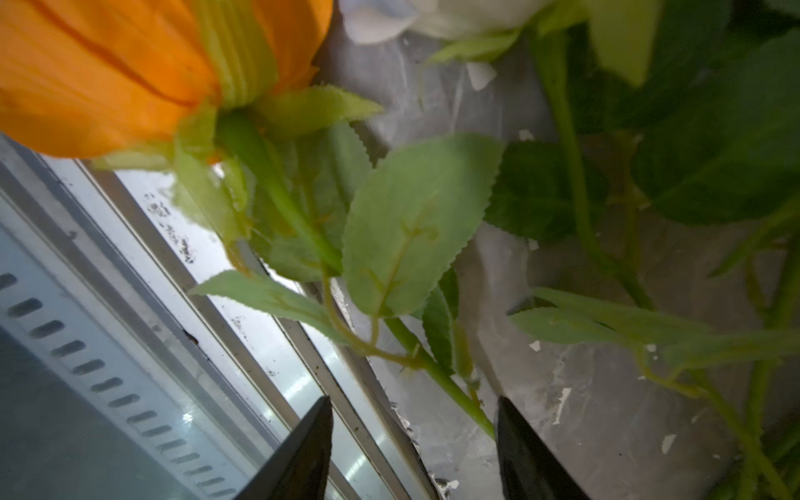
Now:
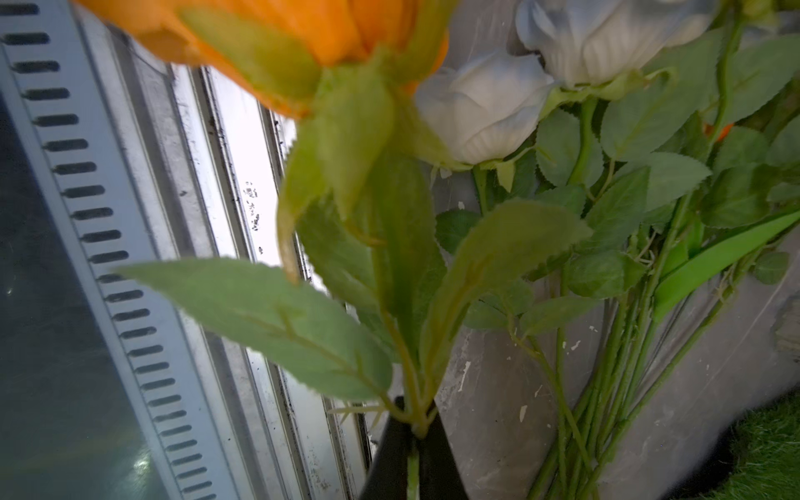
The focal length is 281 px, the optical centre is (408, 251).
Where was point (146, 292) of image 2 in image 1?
[106, 360]
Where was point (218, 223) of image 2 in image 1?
[141, 264]
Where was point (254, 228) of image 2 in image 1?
[187, 258]
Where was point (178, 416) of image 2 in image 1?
[205, 469]
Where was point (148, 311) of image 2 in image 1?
[120, 379]
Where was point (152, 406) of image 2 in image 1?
[176, 462]
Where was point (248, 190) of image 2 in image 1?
[154, 207]
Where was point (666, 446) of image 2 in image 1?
out of view
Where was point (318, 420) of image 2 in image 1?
[361, 464]
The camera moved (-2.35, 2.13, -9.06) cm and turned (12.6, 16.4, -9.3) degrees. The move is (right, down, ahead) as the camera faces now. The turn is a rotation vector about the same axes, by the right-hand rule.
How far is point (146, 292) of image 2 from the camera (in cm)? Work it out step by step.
In image 1: (106, 360)
Lens distortion: small
Without the rotation = (106, 360) rotated by (-12.6, -16.4, 9.3) degrees = (-272, 431)
Disparity in x = -272 - 146 = -418 px
Pixels from centre = -272 - 408 = -680 px
Depth = (focal length * move right - pixels from centre * move ahead) / disparity = (281 * (-2.35) - (-680) * (-9.06)) / (-418) = (-660.35 - 6160.8) / (-418) = -6821.15 / (-418) = 16.3 cm
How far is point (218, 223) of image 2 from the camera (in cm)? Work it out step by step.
In image 1: (141, 264)
Lens distortion: small
Without the rotation = (141, 264) rotated by (-12.6, -16.4, 9.3) degrees = (-91, 274)
Disparity in x = -91 - 218 = -309 px
Pixels from centre = -91 - 408 = -499 px
Depth = (focal length * move right - pixels from centre * move ahead) / disparity = (281 * (-2.35) - (-499) * (-9.06)) / (-309) = (-660.35 - 4520.94) / (-309) = -5181.29 / (-309) = 16.8 cm
